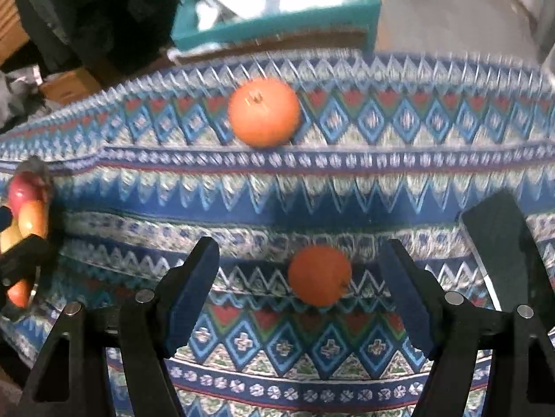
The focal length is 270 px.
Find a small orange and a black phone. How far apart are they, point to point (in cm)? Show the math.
Small orange: pixel (318, 271), depth: about 17.5 cm
Black phone: pixel (496, 231), depth: about 19.4 cm
Offset in the image plane: about 16.7 cm
Depth offset = 19.4 - 17.5 = 1.9 cm
Straight-line distance = sqrt(offset in the image plane^2 + depth offset^2) = sqrt(16.7^2 + 1.9^2) = 16.8 cm
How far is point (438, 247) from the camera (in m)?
0.207
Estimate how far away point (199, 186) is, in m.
0.247
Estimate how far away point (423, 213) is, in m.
0.222
